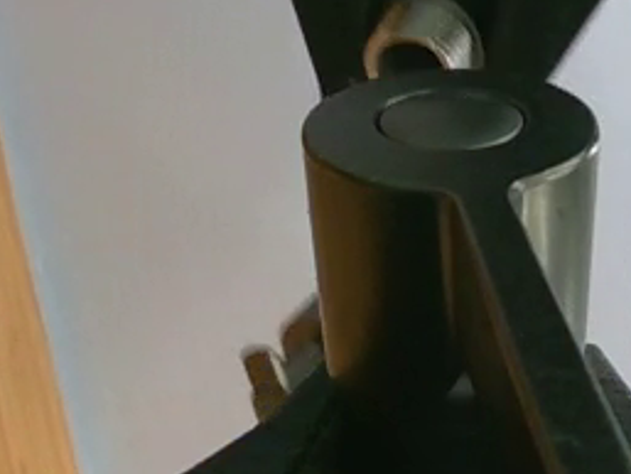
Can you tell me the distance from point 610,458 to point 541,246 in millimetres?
30

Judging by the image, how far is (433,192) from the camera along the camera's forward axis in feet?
0.306

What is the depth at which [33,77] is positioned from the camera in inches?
32.68

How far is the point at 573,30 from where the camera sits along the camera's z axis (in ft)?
0.651

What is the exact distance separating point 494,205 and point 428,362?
0.065 ft

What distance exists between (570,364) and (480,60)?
0.140m

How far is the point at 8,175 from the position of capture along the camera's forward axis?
32.15 inches

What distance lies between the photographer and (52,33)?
32.67 inches

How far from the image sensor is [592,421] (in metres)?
0.073

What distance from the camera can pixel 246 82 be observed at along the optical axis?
820 mm

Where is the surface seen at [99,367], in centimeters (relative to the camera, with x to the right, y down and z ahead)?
(-15.4, 9.6, 82.1)

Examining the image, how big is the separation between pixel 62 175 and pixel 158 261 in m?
0.094

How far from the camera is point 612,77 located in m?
0.795

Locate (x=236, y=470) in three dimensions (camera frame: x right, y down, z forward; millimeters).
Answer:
(-7, 21, 99)

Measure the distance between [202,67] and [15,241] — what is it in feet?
0.599

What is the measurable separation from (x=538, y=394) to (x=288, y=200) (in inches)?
29.20

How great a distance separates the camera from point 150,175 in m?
0.823

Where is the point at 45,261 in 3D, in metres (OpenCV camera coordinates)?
(-0.192, 0.018, 0.826)
